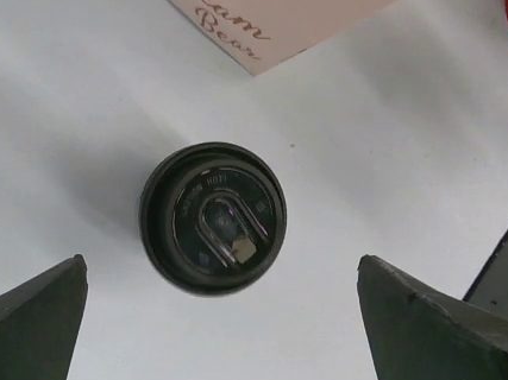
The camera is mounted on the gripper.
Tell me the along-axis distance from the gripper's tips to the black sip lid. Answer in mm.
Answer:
About 83mm.
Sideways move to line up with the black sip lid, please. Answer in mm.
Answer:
Looks like 5mm to the left.
